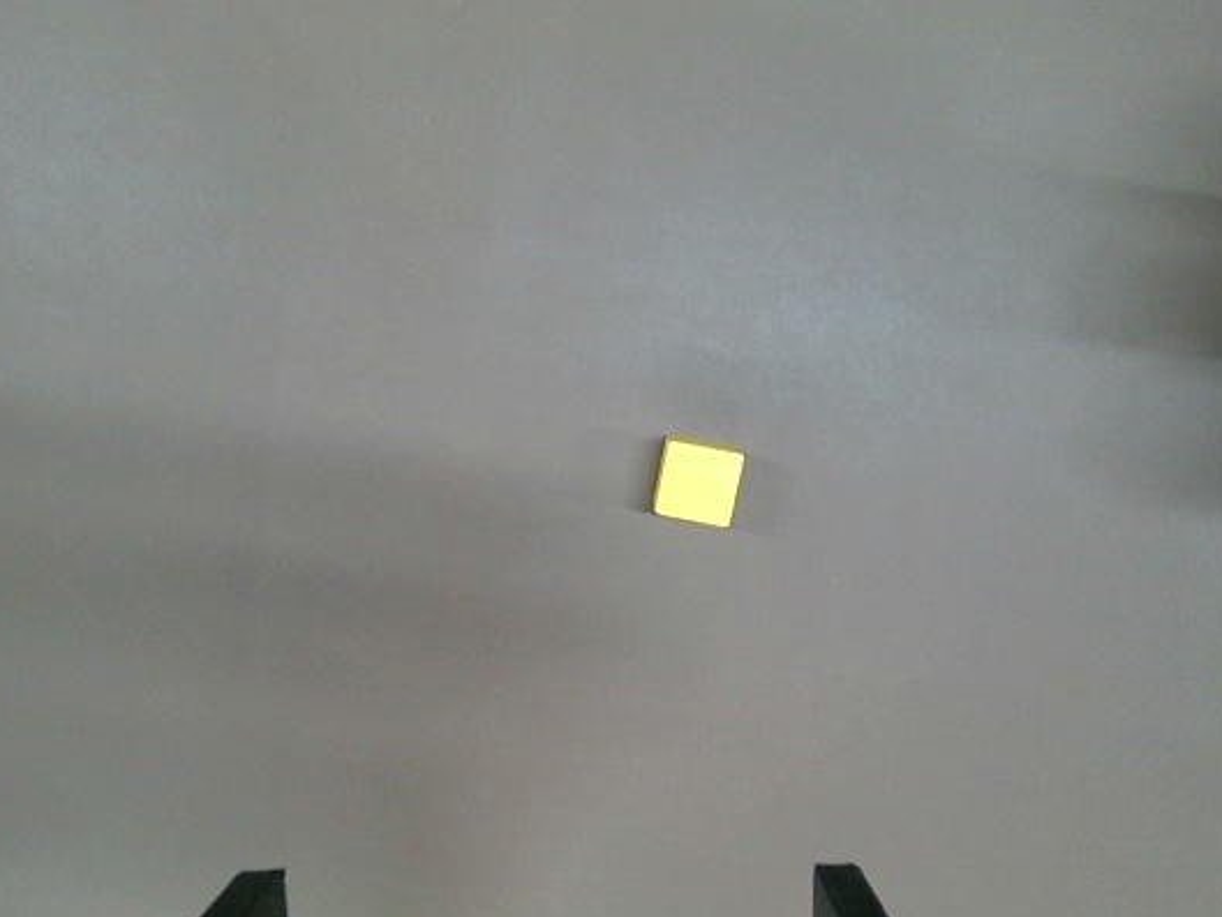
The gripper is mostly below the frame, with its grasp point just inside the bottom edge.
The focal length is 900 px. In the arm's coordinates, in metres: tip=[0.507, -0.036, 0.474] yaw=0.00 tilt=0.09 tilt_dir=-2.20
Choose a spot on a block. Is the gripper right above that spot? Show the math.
Block: at (698, 481)
Going straight down, the gripper lands at: (622, 518)
Gap right in the picture: about 0.051 m
Gap up in the picture: about 0.030 m
Picture right, in the arm's axes = (cos(yaw), sin(yaw)) = (cos(0.00), sin(0.00)) = (1.000, 0.000)
Picture up, in the arm's axes = (-sin(yaw), cos(yaw)) = (0.000, 1.000)
Move = gap right * picture right + gap up * picture up = 0.051 * (1.000, 0.000) + 0.030 * (0.000, 1.000) = (0.051, 0.030) m
Goal = tip + move = (0.507, -0.036) + (0.051, 0.030) = (0.558, -0.006) m
Length of the move = sqrt(0.051^2 + 0.030^2) = 0.059 m
Lined up (within 0.02 m)? 0.059 >= 0.02, so no
